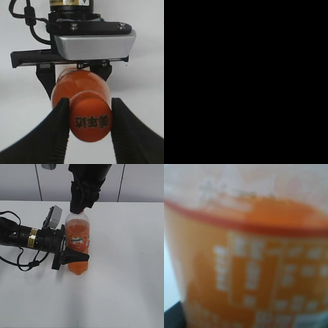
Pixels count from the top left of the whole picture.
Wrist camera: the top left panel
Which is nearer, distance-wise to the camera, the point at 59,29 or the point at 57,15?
the point at 59,29

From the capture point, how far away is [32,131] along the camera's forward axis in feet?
0.258

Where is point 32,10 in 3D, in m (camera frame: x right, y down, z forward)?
(-0.070, -0.102, 0.243)

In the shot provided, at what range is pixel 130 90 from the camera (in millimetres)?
359

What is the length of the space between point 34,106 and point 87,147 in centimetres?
14.0

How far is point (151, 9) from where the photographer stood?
0.340m

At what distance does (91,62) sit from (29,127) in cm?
20.8

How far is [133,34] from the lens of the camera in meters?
0.148

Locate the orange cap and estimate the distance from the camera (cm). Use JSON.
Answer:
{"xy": [90, 121], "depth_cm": 10.6}

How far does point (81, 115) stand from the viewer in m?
0.107

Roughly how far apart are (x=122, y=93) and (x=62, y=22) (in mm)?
247

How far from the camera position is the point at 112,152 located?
1.202 feet

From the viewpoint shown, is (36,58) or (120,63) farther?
(120,63)

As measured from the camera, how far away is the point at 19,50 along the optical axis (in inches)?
12.94

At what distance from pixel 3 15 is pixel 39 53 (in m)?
0.162

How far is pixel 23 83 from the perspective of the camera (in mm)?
337

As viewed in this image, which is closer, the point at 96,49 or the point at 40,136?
the point at 40,136

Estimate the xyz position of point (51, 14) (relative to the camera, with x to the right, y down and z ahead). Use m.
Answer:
(-0.036, -0.078, 0.195)
